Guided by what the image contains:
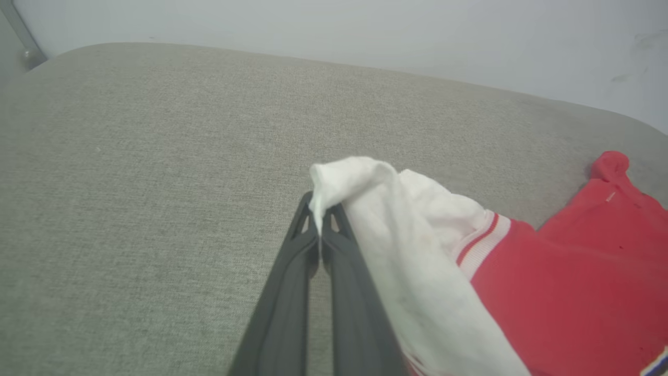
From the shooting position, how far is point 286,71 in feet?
1.146

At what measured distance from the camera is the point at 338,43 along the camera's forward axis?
549mm

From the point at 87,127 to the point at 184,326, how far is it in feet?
0.686

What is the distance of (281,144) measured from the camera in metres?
0.237

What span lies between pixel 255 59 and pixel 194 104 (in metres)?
0.148

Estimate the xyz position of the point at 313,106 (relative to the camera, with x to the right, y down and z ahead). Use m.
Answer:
(-0.022, -0.083, 0.291)

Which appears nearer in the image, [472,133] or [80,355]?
[80,355]

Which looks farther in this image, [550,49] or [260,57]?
[550,49]

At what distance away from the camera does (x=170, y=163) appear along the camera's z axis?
20.8cm

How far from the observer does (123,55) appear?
0.334 meters

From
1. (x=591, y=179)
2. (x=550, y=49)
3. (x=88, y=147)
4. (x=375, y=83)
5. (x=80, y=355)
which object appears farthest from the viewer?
(x=550, y=49)

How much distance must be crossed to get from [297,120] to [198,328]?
0.196 m

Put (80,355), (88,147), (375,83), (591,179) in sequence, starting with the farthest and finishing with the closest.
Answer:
(375,83) > (591,179) > (88,147) > (80,355)

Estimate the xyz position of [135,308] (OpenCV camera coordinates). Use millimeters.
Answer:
(-114, 74, 143)

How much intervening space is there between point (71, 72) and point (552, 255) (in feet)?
1.726

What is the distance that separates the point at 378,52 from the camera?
56.5cm

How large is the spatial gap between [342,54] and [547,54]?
47.5cm

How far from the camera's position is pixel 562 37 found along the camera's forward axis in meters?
0.545

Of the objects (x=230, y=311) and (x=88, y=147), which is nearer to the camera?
(x=230, y=311)

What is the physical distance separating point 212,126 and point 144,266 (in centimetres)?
13.7

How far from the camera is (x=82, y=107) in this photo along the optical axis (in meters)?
0.245

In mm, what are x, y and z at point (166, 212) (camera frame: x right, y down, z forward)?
(-118, 24, 180)

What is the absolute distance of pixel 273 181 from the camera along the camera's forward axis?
8.18 inches
